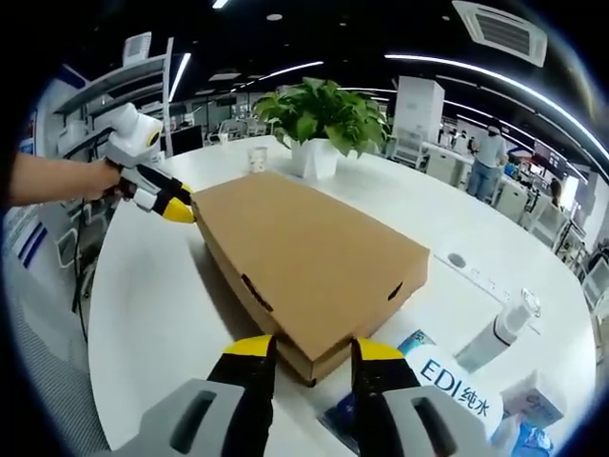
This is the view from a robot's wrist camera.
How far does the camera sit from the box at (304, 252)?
Approx. 156 mm.
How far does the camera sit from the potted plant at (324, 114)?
Approx. 435 mm.
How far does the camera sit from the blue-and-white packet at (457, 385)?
Approx. 91 mm.
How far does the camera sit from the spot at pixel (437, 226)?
Approx. 406 mm.
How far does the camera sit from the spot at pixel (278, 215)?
Approx. 202 mm.
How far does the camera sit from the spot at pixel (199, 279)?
Approx. 248 mm.
